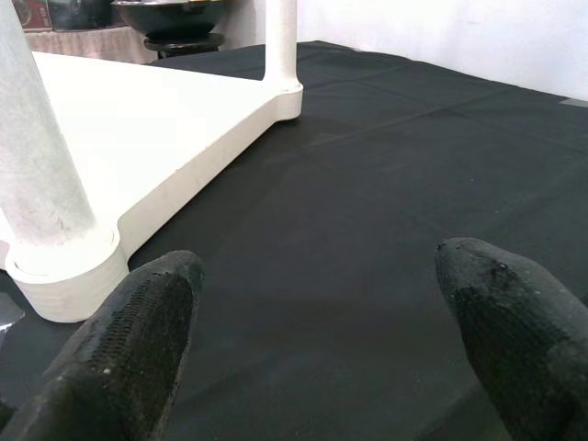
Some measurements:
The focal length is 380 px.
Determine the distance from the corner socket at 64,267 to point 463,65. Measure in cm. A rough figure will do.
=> Around 74 centimetres.
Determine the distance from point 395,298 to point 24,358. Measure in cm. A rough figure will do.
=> Around 20 centimetres.
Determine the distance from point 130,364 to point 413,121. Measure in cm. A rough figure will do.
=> Around 48 centimetres.
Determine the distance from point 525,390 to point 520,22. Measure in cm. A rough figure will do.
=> Around 72 centimetres.
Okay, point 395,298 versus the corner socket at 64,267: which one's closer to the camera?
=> The corner socket at 64,267 is closer.
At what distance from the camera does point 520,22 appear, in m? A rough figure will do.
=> Somewhere near 0.61 metres.
